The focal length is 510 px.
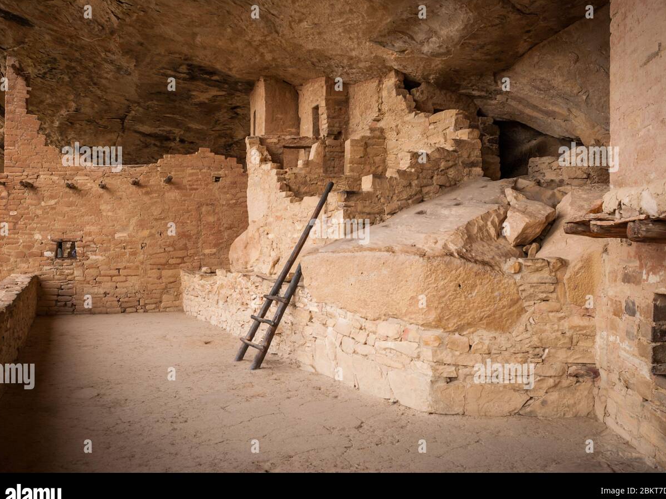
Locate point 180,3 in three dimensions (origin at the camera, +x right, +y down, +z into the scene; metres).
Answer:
(-2.64, -4.25, 8.84)

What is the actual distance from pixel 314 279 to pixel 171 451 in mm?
2547

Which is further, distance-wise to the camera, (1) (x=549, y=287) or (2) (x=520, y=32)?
(2) (x=520, y=32)

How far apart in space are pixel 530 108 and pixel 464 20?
7.90 ft

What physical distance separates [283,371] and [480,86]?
683 centimetres

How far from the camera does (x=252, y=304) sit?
7444 mm

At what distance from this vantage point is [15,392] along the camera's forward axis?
510cm

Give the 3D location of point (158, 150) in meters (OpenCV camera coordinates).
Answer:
(-5.43, -3.09, 15.87)

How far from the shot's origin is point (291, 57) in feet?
34.6

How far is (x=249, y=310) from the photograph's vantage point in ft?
24.8

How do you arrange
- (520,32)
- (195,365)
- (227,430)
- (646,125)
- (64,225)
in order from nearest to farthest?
(646,125), (227,430), (195,365), (520,32), (64,225)

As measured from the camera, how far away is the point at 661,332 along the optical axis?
11.4 ft

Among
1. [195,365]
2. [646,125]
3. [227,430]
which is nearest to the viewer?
[646,125]

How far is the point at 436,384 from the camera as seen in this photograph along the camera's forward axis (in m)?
4.40

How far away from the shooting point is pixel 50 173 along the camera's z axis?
1087 centimetres

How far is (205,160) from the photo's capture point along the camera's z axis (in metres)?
11.2

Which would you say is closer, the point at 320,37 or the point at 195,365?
the point at 195,365

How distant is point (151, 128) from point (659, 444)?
14365mm

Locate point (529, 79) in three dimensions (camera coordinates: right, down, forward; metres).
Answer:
(3.40, -2.93, 8.74)

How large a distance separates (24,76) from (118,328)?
6.09 meters

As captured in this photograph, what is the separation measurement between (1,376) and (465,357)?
4424 mm

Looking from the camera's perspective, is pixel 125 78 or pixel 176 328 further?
pixel 125 78

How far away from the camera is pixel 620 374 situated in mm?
3942
